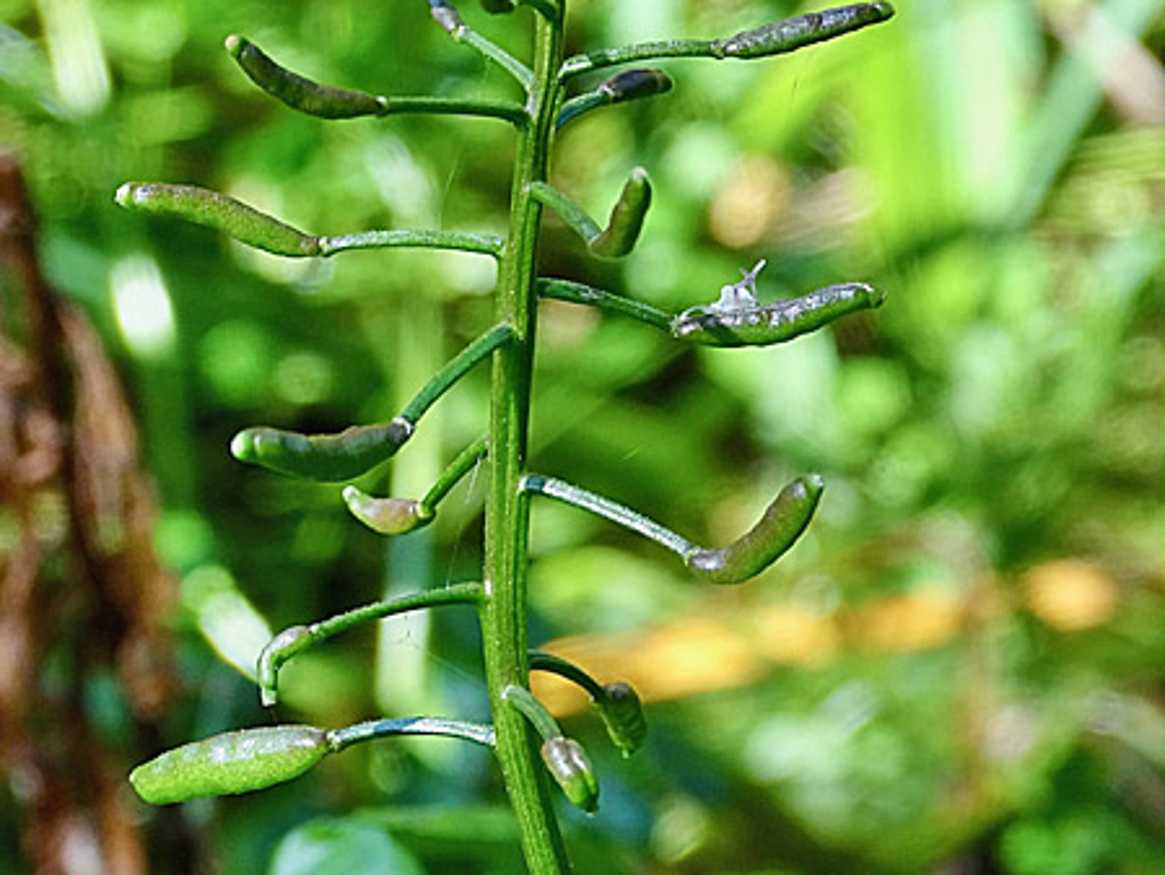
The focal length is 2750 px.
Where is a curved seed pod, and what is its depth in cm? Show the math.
Pixel: (774, 318)
Edges: (673, 333), (883, 297)
Apparent size = √((883 - 673)² + (333 - 297)²) = 213 px
Actual size ≈ 1.3 cm
Distance from the camera = focal length × actual size / apparent size = 2750 × 1.3 / 213 = 16.8 cm
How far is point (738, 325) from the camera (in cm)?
17.2
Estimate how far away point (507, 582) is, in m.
0.175
